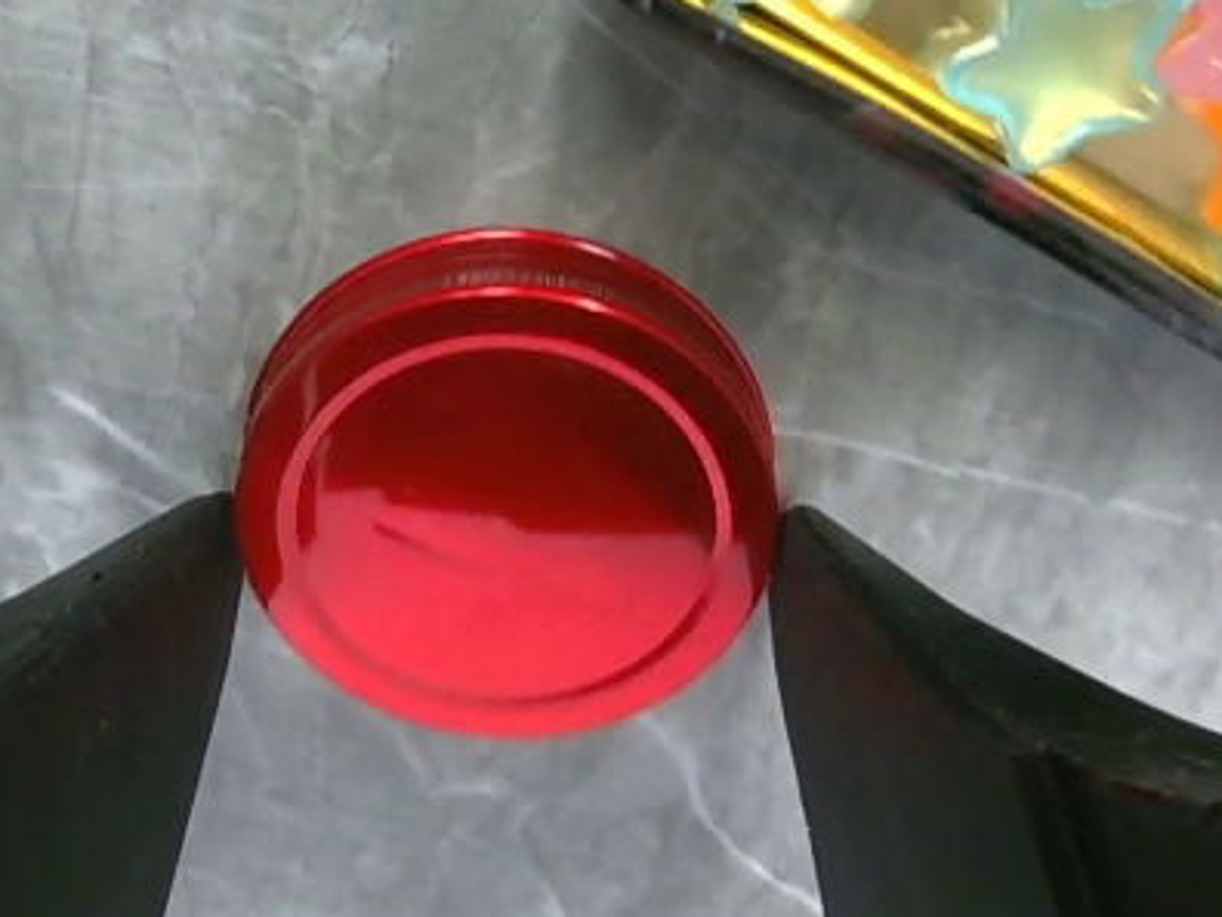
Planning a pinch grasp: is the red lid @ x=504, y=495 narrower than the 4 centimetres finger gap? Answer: Nope.
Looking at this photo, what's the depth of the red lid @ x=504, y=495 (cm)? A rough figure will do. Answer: 14 centimetres.
